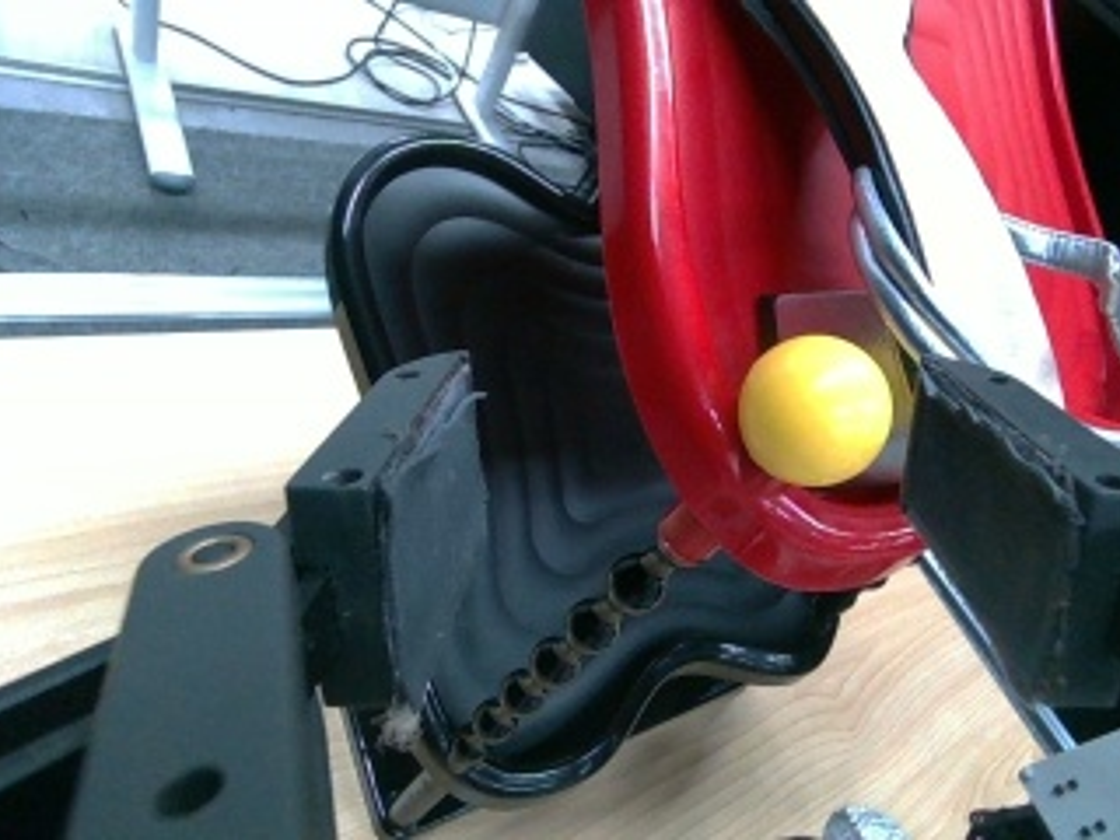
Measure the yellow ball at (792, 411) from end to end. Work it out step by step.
Physical size ≈ 3.0 cm
Edge pixels: (740, 411), (890, 411)
Size in pixels = 890 - 740 = 150 px
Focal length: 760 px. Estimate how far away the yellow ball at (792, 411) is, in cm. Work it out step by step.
Distance from the camera = focal length * physical size / size in pixels = 760 * 3.0 / 150 = 15.2 cm
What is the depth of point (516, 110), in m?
2.162
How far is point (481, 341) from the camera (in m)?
0.360
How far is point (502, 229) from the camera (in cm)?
37.5
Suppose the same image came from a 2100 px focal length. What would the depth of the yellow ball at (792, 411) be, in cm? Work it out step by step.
Distance from the camera = focal length * physical size / size in pixels = 2100 * 3.0 / 150 = 42.0 cm
